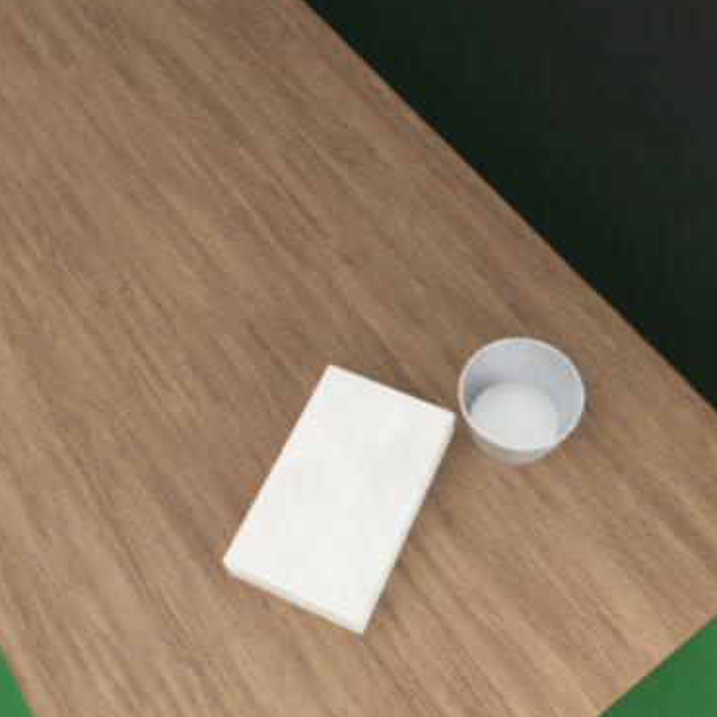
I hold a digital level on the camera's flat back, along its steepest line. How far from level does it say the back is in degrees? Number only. 28
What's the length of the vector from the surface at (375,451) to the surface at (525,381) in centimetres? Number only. 17.1
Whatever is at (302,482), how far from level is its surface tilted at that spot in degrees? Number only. 0
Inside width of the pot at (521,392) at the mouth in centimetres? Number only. 10.7
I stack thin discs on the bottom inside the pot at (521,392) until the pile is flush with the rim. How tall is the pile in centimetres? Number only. 6.1
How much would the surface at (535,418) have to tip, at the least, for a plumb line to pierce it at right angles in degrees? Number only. 0
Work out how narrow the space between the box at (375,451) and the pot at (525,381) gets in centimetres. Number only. 0.8
